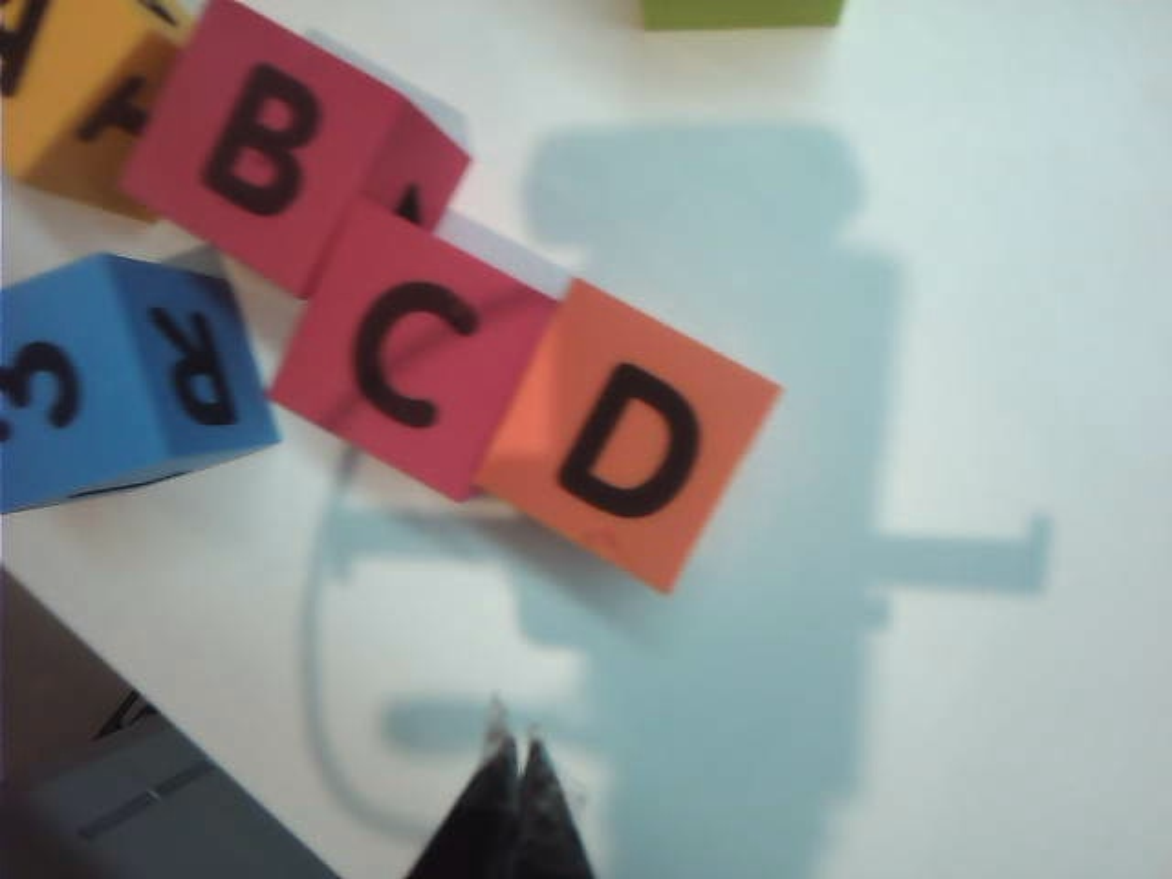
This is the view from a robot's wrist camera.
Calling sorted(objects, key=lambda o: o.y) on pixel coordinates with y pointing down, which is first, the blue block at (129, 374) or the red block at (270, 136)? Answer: The red block
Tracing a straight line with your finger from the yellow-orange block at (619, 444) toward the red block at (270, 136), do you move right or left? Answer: Left
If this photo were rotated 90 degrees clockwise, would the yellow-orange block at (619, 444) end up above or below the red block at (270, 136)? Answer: Below
